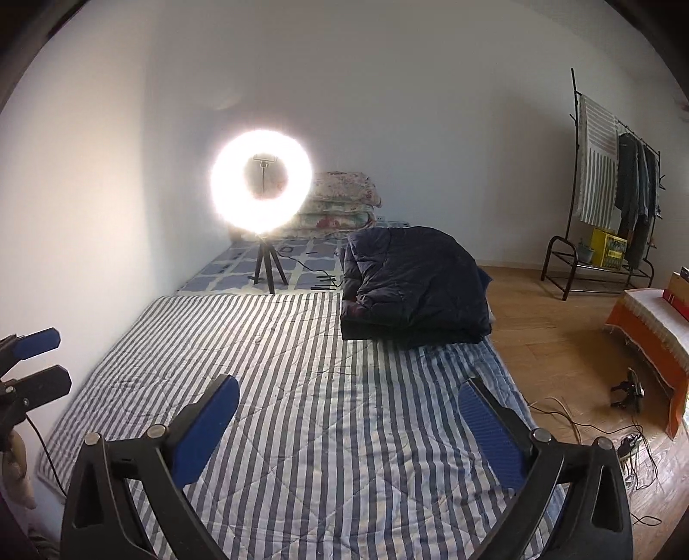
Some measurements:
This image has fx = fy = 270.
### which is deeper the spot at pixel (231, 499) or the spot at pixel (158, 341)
the spot at pixel (158, 341)

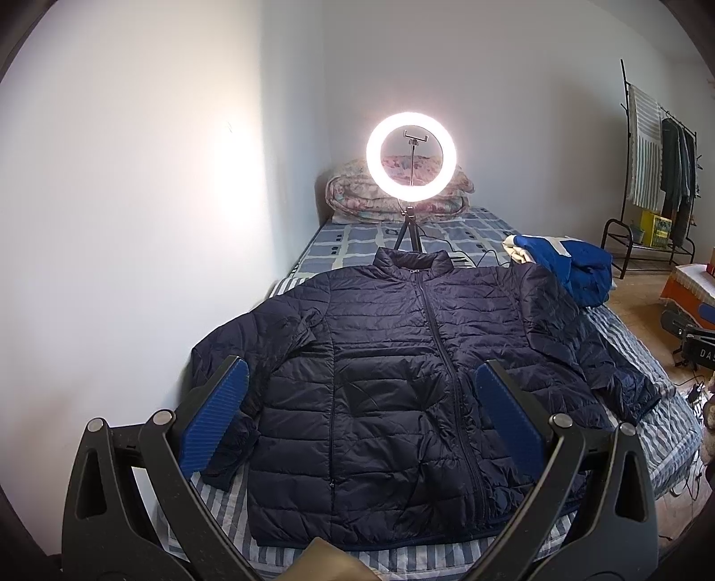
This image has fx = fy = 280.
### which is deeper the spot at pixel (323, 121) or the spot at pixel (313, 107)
the spot at pixel (323, 121)

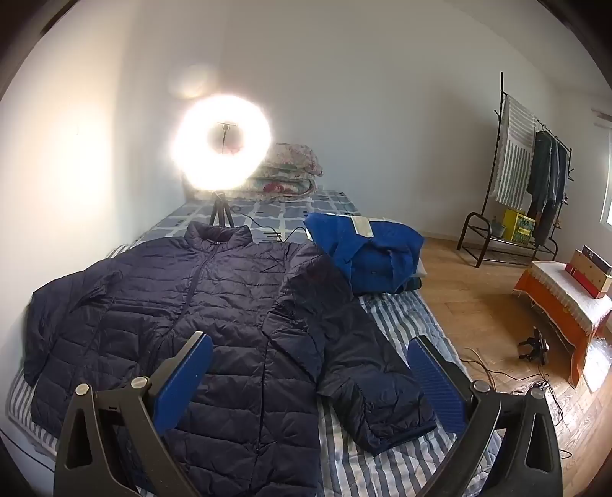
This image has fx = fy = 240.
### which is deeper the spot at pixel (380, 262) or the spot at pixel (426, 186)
the spot at pixel (426, 186)

